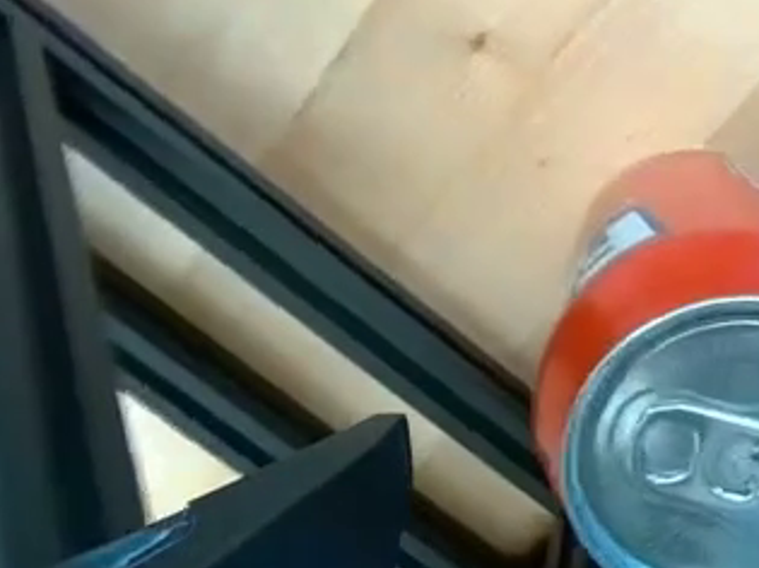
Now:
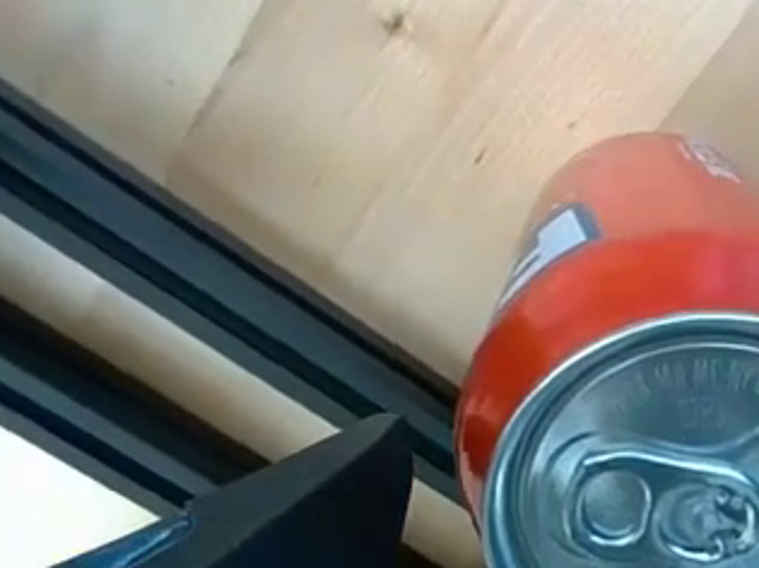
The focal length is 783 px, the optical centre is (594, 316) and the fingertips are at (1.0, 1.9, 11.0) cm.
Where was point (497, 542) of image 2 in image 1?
[570, 478]
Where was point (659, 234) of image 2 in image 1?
[710, 233]
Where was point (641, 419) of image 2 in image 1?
[693, 380]
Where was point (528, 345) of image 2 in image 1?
[603, 317]
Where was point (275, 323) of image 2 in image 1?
[349, 297]
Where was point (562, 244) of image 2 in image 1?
[629, 238]
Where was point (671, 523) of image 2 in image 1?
[713, 467]
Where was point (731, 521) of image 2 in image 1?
out of view
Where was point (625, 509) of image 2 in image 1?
[676, 453]
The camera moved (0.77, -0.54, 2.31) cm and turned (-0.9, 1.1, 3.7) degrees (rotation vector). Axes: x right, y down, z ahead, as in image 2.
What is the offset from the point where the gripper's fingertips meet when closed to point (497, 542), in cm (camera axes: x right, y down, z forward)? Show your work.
Match in image 1: (570, 478)
Lens distortion: small
Corrected for the turn = (570, 478) rotated by (0.9, -1.1, -3.7) degrees = (565, 467)
Disparity in y = 467 − 542 = -75 px
Pixels from centre = 467 − 316 = 151 px
Depth = (focal length × move down − pixels from centre × move ahead) ÷ disparity = (783 × (-0.54) − 151 × 2.31) ÷ (-75) = (-422.82 − 348.81) ÷ (-75) = -771.63 ÷ (-75) = 10.3 cm
Right of the camera = (x − centre x) × depth ÷ focal length = (497 − 594) × 10.3 ÷ 783 = -1.3 cm
Down from the camera = (y − centre y) × depth ÷ focal length = (542 − 316) × 10.3 ÷ 783 = 3.0 cm
From the fingertips = (right, down, depth) − fingertips = (-1.3, 3.0, 10.3) − (1.0, 1.9, 11.0) = (-2.3, 1.1, -0.7) cm
Between the fingers? maybe
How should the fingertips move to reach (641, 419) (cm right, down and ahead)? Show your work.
Match in image 1: (693, 380)
Lens distortion: small
Corrected for the turn = (693, 380) rotated by (0.9, -1.1, -3.7) degrees = (681, 361)
Disparity in y = 361 − 419 = -58 px
Pixels from centre = 361 − 316 = 45 px
Depth = (focal length × move down − pixels from centre × move ahead) ÷ disparity = (783 × (-0.54) − 45 × 2.31) ÷ (-58) = (-422.82 − 103.95) ÷ (-58) = -526.77 ÷ (-58) = 9.1 cm
Right of the camera = (x − centre x) × depth ÷ focal length = (641 − 594) × 9.1 ÷ 783 = 0.5 cm
Down from the camera = (y − centre y) × depth ÷ focal length = (419 − 316) × 9.1 ÷ 783 = 1.2 cm
From the fingertips = (right, down, depth) − fingertips = (0.5, 1.2, 9.1) − (1.0, 1.9, 11.0) = (-0.5, -0.7, -1.9) cm
Between the fingers? maybe
